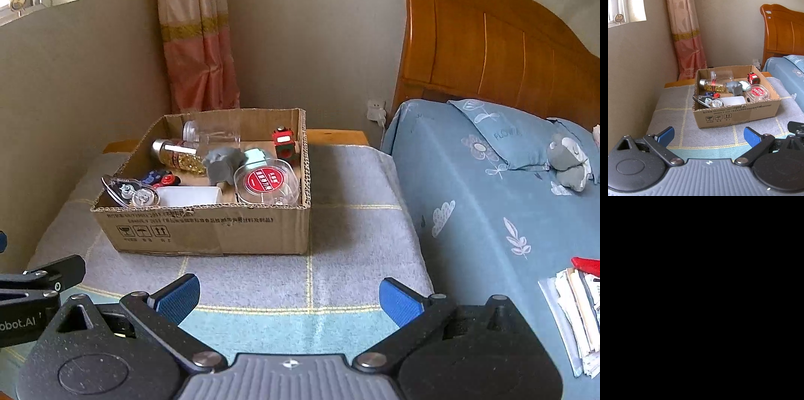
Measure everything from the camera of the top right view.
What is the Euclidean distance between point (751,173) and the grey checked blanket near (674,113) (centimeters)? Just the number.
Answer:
36.0
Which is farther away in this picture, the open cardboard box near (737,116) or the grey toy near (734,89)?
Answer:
grey toy
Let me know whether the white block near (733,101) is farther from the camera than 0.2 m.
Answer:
Yes
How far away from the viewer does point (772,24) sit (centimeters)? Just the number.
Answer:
80.0
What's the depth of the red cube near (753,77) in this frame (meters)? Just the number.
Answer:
0.389
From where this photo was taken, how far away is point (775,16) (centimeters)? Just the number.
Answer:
76.0
